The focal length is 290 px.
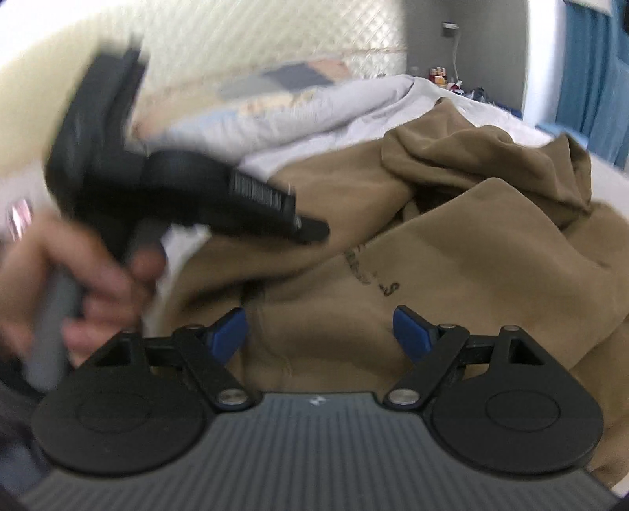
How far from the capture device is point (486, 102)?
1190mm

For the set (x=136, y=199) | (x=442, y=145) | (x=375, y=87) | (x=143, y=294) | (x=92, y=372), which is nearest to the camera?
(x=92, y=372)

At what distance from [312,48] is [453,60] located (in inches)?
36.59

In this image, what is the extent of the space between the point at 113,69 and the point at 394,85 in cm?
81.1

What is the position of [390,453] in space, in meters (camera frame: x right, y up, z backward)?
(0.012, -0.036, -0.041)

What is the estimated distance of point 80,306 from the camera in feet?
0.356

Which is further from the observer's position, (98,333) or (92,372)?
(98,333)

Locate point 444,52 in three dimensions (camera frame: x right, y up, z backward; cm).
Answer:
(67.5, 104.6, -123.2)

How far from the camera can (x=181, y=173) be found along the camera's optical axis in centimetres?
10.6

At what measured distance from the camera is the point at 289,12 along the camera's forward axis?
0.772 metres

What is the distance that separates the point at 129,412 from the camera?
0.044 meters

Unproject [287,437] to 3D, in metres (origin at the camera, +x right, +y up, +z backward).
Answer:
(-0.006, -0.035, -0.045)

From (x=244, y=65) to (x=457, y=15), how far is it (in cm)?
122.8

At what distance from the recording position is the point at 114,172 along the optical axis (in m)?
0.094

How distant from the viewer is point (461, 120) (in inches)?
17.58

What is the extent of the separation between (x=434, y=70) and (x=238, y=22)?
3.374 feet

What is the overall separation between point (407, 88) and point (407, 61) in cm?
54.0

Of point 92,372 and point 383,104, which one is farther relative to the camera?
point 383,104

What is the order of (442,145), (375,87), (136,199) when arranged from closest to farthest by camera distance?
(136,199) < (442,145) < (375,87)

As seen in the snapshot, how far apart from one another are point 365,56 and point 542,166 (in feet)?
3.329

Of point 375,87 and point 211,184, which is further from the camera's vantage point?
point 375,87

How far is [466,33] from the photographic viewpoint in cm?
112.4

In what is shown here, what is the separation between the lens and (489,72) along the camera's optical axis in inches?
45.80
